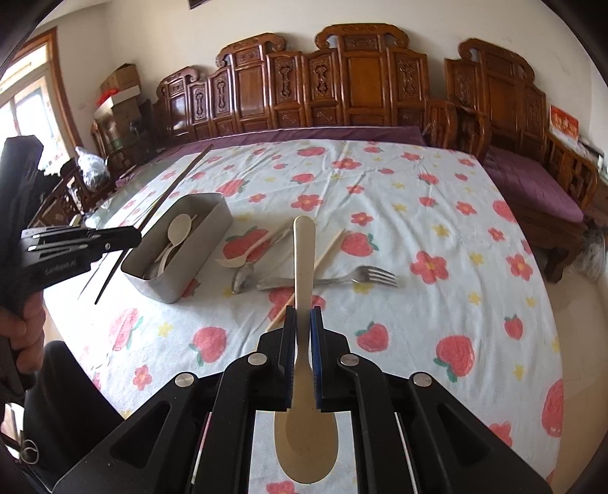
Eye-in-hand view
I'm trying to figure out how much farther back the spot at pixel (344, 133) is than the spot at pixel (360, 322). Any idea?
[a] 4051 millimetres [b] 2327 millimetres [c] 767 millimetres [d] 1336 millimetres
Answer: [c] 767 millimetres
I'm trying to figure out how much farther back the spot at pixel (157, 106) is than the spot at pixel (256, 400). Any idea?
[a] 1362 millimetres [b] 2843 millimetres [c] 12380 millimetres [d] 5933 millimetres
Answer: [a] 1362 millimetres
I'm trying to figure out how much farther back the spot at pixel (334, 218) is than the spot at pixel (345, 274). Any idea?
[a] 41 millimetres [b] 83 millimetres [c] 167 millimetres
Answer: [b] 83 millimetres
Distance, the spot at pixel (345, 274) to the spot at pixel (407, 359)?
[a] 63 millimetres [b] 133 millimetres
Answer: [b] 133 millimetres
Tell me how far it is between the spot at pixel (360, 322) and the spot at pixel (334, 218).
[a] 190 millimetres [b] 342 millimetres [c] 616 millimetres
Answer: [a] 190 millimetres
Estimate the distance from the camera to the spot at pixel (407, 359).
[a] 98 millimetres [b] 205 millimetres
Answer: [b] 205 millimetres
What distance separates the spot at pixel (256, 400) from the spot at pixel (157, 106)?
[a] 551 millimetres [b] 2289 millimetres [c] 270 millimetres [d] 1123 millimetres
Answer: [b] 2289 millimetres
